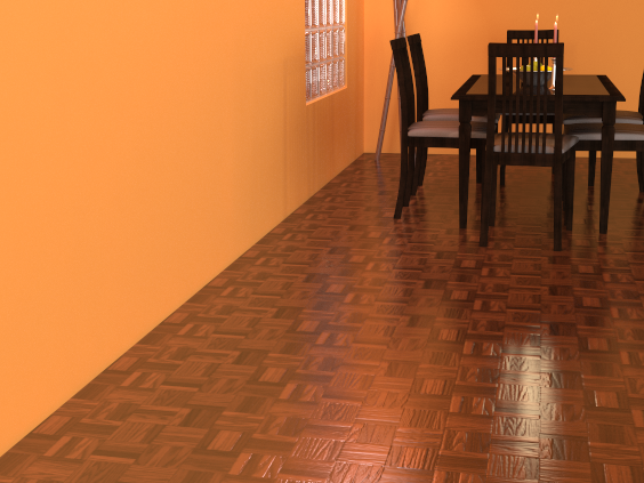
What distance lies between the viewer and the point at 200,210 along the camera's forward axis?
3433 millimetres

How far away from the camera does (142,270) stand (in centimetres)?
294

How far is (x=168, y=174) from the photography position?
10.2 ft

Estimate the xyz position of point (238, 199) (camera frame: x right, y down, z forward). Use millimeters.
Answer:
(-321, -162, 3862)

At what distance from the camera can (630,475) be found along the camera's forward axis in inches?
82.8

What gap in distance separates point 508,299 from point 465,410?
3.14 feet

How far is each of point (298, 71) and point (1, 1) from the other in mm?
2712

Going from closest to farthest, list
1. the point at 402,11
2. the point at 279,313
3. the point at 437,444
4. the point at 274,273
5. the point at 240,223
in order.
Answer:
1. the point at 437,444
2. the point at 279,313
3. the point at 274,273
4. the point at 240,223
5. the point at 402,11

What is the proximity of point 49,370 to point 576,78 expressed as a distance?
346cm

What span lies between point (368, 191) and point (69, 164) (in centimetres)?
294

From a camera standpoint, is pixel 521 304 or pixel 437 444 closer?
pixel 437 444

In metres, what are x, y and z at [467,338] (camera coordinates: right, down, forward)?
(0.42, 0.28, 2.95)

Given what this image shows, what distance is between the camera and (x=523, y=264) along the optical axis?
377cm

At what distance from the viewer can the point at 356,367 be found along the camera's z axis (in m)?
2.72

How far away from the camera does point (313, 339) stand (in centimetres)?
295

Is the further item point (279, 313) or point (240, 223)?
point (240, 223)

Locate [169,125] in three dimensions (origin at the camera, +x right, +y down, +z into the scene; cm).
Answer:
(-47, -36, 311)

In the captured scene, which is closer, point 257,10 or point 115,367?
point 115,367

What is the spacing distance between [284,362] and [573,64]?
4088 millimetres

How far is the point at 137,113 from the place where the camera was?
9.37 ft

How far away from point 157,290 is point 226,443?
2.99ft

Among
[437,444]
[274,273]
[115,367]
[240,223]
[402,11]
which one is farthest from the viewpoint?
[402,11]

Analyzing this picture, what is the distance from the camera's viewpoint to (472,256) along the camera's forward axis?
3.90 metres
